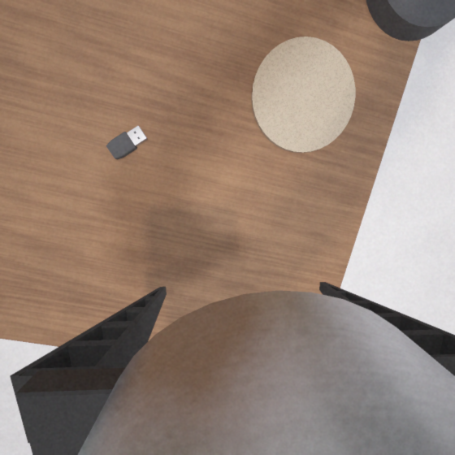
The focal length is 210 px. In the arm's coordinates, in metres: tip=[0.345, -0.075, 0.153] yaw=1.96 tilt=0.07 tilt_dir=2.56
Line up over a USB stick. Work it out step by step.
USB stick: at (126, 143)
Going straight down, the gripper lands at: (227, 239)
Offset right in the picture ≈ -0.085 m
Offset up in the picture ≈ 0.088 m
Picture right, in the arm's axes = (cos(yaw), sin(yaw)) = (cos(1.96), sin(1.96)) = (-0.379, 0.925)
Picture up, in the arm's axes = (-sin(yaw), cos(yaw)) = (-0.925, -0.379)
Move = offset right * picture right + offset up * picture up = -0.085 * (-0.379, 0.925) + 0.088 * (-0.925, -0.379) = (-0.049, -0.112) m
Target = tip + move = (0.345, -0.075) + (-0.049, -0.112) = (0.296, -0.187) m
Distance to move = sqrt((-0.049)^2 + (-0.112)^2) = 0.122 m
Lined up before moving (within 0.02 m)? 0.122 >= 0.02, so no
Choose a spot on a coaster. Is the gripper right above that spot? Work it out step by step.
Coaster: at (303, 94)
Going straight down, the gripper lands at: (227, 239)
Offset right in the picture ≈ 0.070 m
Offset up in the picture ≈ 0.129 m
Picture right, in the arm's axes = (cos(yaw), sin(yaw)) = (cos(1.96), sin(1.96)) = (-0.379, 0.925)
Picture up, in the arm's axes = (-sin(yaw), cos(yaw)) = (-0.925, -0.379)
Move = offset right * picture right + offset up * picture up = 0.070 * (-0.379, 0.925) + 0.129 * (-0.925, -0.379) = (-0.146, 0.016) m
Target = tip + move = (0.345, -0.075) + (-0.146, 0.016) = (0.199, -0.059) m
Distance to move = sqrt((-0.146)^2 + 0.016^2) = 0.147 m
Lined up (within 0.02 m)? 0.147 >= 0.02, so no
